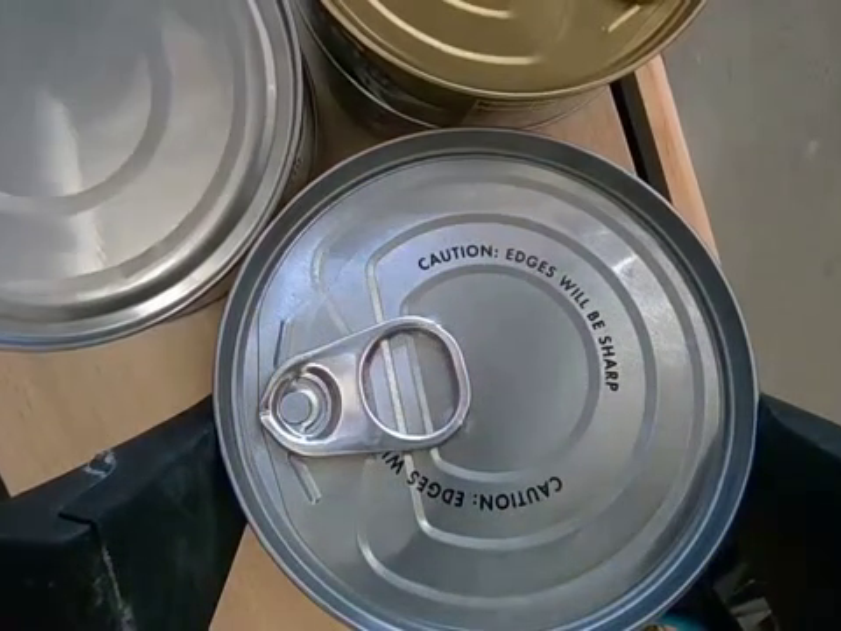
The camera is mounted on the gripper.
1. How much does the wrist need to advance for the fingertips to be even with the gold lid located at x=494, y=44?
0.010 m
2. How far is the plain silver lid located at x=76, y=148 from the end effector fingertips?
0.084 m
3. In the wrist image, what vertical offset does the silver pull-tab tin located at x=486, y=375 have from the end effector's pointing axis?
0.016 m up
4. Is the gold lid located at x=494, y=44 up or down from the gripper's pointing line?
up
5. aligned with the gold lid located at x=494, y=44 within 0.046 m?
no
